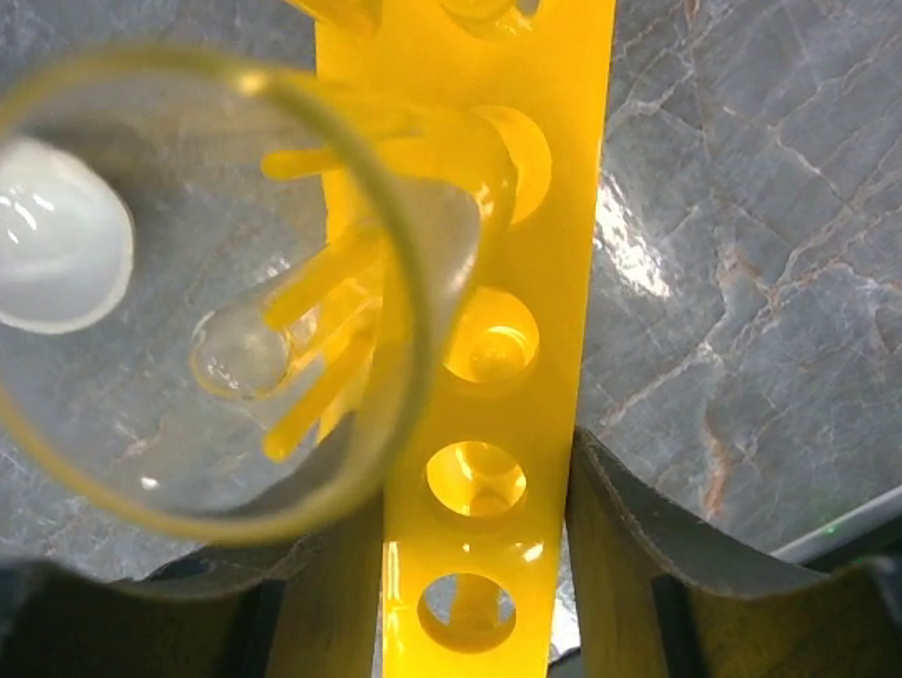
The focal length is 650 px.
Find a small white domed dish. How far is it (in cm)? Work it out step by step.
Pixel: (50, 225)
Endpoints: (17, 327), (83, 163)
Apparent span = sqrt((83 - 17)^2 + (327 - 163)^2) = 177 px
Actual span: about 5.4 cm
Distance from the camera = focal length * actual span / apparent span = 650 * 5.4 / 177 = 19.8 cm
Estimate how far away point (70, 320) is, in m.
0.197
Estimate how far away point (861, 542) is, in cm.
24.6
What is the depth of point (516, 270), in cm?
12.0
